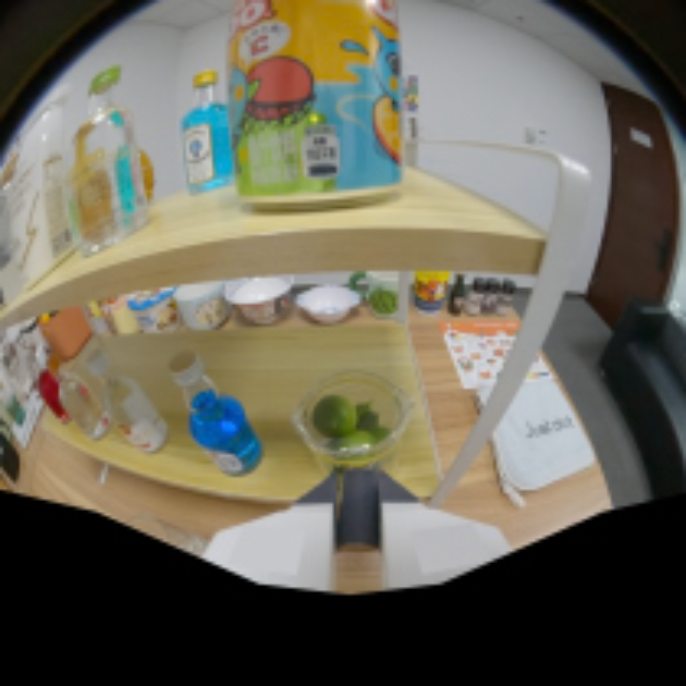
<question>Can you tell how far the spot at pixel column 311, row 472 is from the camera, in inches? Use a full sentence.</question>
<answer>The distance from the camera to the spot at pixel column 311, row 472 is 7.3 in.</answer>
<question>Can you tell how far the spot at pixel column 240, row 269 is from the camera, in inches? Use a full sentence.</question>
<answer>The distance from the camera to the spot at pixel column 240, row 269 is 2.5 in.</answer>
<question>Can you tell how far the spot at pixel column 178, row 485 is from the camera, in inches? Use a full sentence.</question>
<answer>The distance from the camera to the spot at pixel column 178, row 485 is 6.7 in.</answer>
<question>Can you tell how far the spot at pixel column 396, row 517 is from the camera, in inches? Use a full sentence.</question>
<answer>The distance from the camera to the spot at pixel column 396, row 517 is 3.2 in.</answer>
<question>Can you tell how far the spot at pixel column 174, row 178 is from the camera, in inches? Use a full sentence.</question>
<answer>The distance from the camera to the spot at pixel column 174, row 178 is 57.9 in.</answer>
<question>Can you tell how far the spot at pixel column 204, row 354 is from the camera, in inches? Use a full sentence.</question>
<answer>The distance from the camera to the spot at pixel column 204, row 354 is 11.3 in.</answer>
